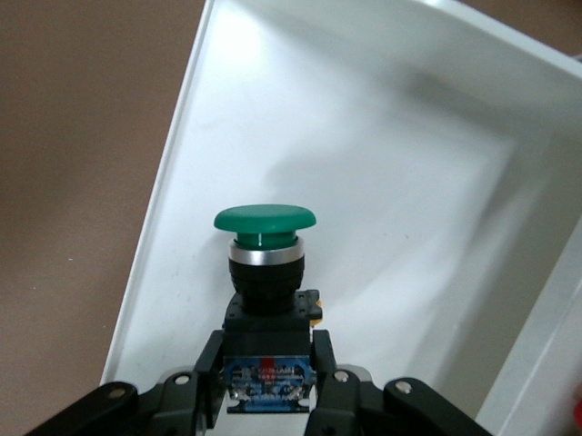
What is the distance between the round green cap seen at <265, 221> and the spot at pixel <229, 342>, measured point to point? Give it in meters. Digits only.
0.049
Straight-line distance, the spot at pixel <155, 353> to the spot at pixel <408, 15>? Give it in meters. Digits only.
0.261
How do the spot at pixel <408, 15> and the round green cap seen at <265, 221> compare, which is closer to the camera?
round green cap seen at <265, 221>
